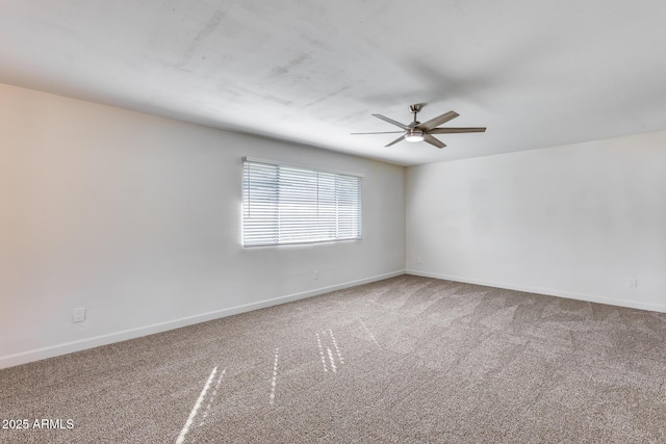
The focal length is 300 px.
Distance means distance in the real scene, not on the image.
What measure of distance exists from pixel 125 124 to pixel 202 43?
1.75m

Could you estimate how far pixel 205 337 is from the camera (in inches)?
125

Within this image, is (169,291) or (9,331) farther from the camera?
(169,291)

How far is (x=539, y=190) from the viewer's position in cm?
489

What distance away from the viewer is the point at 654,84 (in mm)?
2564

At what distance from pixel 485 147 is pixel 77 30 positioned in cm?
490

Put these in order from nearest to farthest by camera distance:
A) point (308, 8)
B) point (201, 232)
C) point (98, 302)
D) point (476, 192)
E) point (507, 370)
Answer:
point (308, 8) → point (507, 370) → point (98, 302) → point (201, 232) → point (476, 192)

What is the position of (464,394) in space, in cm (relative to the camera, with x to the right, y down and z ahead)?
(93, 122, 214)

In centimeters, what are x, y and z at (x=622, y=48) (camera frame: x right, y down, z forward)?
(193, -116, 202)

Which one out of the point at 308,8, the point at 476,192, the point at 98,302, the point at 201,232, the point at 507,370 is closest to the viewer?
the point at 308,8

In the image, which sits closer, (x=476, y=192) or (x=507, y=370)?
(x=507, y=370)

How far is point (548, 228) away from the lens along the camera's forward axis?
15.8 ft

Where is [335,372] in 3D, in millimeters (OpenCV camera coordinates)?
(21, 1230, 2465)

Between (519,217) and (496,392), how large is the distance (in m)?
3.78

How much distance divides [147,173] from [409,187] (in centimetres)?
490

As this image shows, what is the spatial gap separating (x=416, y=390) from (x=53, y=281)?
10.8 ft

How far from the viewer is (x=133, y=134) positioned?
10.5 feet

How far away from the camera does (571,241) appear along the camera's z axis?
4.62 m

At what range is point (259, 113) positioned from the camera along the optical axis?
326cm

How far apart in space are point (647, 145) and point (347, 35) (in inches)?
183

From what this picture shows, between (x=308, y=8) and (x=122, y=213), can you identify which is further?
(x=122, y=213)

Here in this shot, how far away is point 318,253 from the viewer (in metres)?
4.91

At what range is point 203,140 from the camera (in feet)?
12.1
